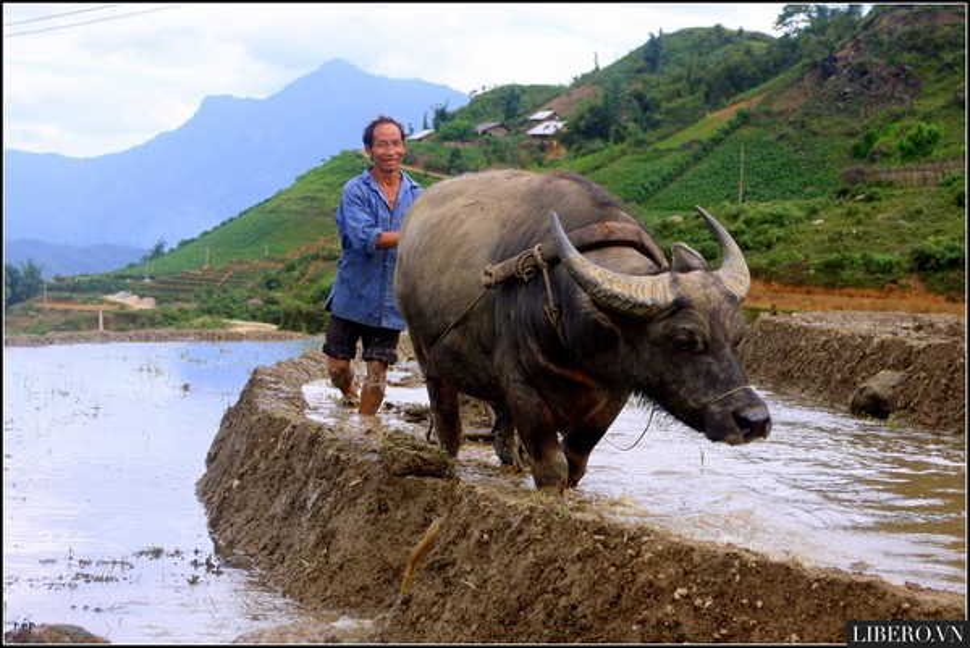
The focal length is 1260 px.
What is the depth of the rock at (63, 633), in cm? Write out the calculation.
Edge pixels: (4, 639), (108, 639)
Real size ≈ 30.9 cm
Size in pixels = 108 - 4 = 104 px
Distance from the camera = focal length · real size / size in pixels = 1260 · 30.9 / 104 = 374.4 cm
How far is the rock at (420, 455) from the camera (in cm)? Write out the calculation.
Edge pixels: (379, 458), (453, 461)
Real size ≈ 36.3 cm
Size in pixels = √((453 - 379)² + (461 - 458)²) = 74 px
Distance from the camera = focal length · real size / size in pixels = 1260 · 36.3 / 74 = 618.1 cm
